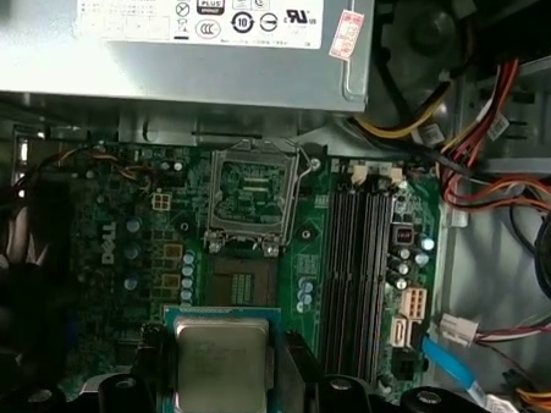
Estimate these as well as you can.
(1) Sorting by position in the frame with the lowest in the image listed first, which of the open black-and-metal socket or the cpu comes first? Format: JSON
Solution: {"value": "the cpu"}
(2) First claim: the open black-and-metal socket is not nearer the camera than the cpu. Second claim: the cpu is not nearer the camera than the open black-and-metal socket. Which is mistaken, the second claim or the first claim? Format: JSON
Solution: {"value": "the second claim"}
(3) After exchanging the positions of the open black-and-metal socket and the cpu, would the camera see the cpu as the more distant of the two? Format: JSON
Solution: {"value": "yes"}
